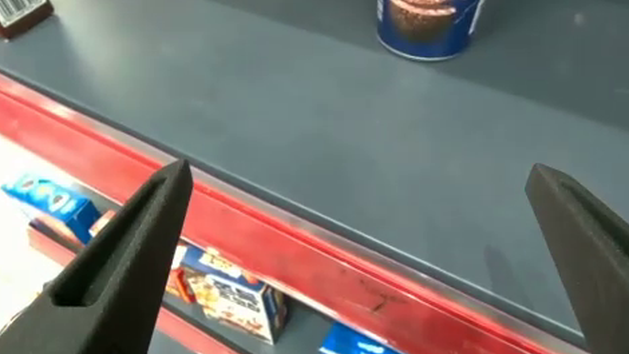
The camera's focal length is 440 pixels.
Operator: What's nearer the camera in this picture, pixel (205, 166) or pixel (370, 31)?
Robot: Pixel (205, 166) is the nearer one.
Operator: What's nearer the camera in this picture, pixel (246, 337) or pixel (276, 111)?
Robot: Pixel (276, 111) is the nearer one.
Operator: What's nearer the camera in this picture, pixel (509, 253) or pixel (403, 59)?
Robot: Pixel (509, 253) is the nearer one.
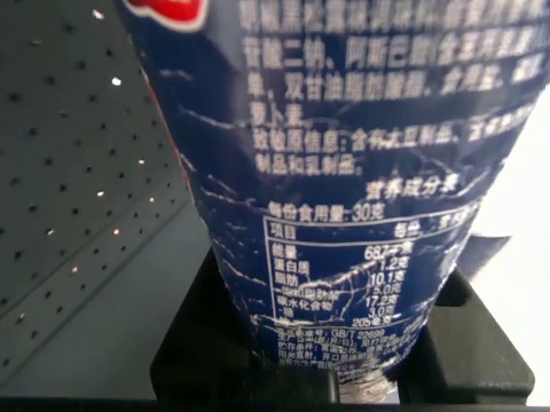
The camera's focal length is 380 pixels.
Operator: What's nearer the camera in this picture, pixel (120, 135) or pixel (32, 237)?
Robot: Pixel (32, 237) is the nearer one.
Operator: What's nearer the camera in this picture, pixel (179, 271) or pixel (118, 387)?
Robot: Pixel (118, 387) is the nearer one.
Operator: What's nearer the camera in this picture, pixel (83, 118) or pixel (31, 96)?
Robot: Pixel (31, 96) is the nearer one.
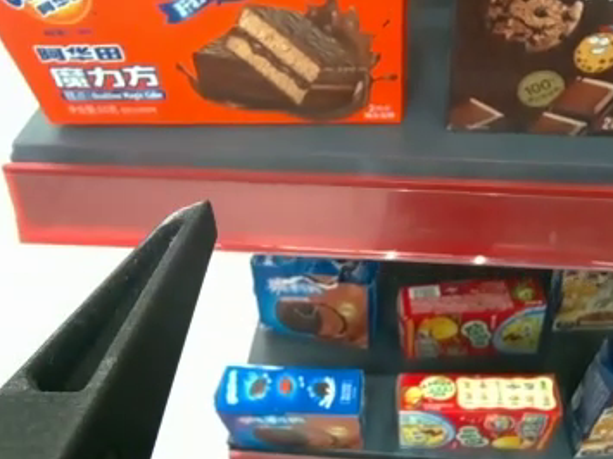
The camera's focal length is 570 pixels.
Operator: What's nearer the camera in this picture, pixel (372, 230) or pixel (377, 456)?
Robot: Pixel (372, 230) is the nearer one.
Operator: What's nearer the camera in this picture, pixel (548, 237) or pixel (156, 397)?
Robot: Pixel (156, 397) is the nearer one.
Operator: What's nearer the camera in this picture, pixel (432, 12) or pixel (116, 290)?
Robot: Pixel (116, 290) is the nearer one.
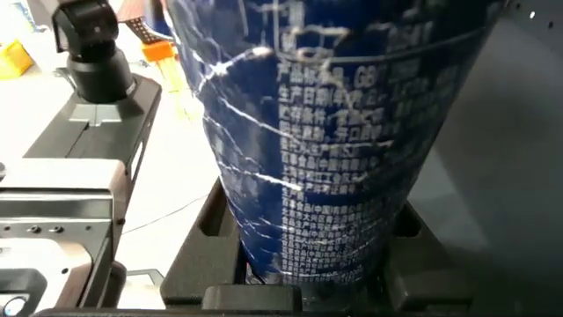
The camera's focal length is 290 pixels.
Operator: What's nearer the camera in this picture, pixel (483, 284) or pixel (88, 136)?
Robot: Pixel (483, 284) is the nearer one.
Operator: What's nearer the camera in this picture, pixel (127, 180) or pixel (516, 138)?
Robot: Pixel (516, 138) is the nearer one.
Operator: What's nearer the camera in this picture, pixel (74, 156) or pixel (496, 95)?
Robot: Pixel (496, 95) is the nearer one.
